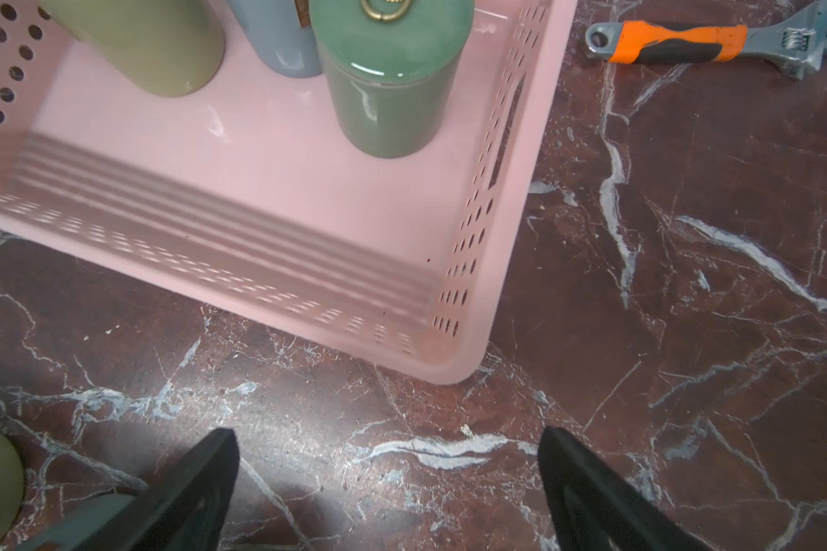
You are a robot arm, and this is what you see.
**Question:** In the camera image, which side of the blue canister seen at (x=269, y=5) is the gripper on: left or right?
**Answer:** right

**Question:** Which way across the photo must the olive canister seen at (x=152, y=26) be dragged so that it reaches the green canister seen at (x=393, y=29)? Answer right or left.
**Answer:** right

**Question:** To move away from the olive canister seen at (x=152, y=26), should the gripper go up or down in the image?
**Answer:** down

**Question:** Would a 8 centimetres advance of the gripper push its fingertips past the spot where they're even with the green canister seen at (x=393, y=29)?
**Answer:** No.

